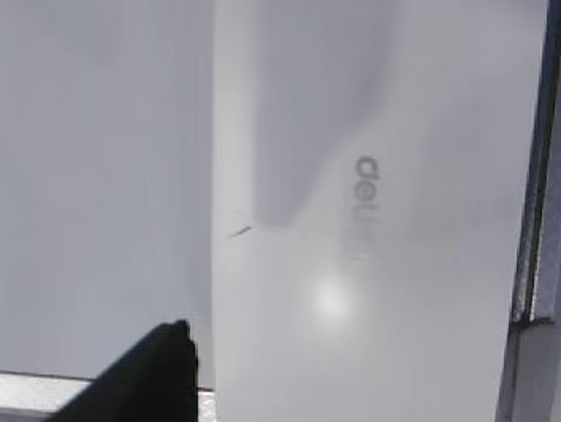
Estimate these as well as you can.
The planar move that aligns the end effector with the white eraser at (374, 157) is 0 cm left and 2 cm up.
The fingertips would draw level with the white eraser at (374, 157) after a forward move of 4 cm.
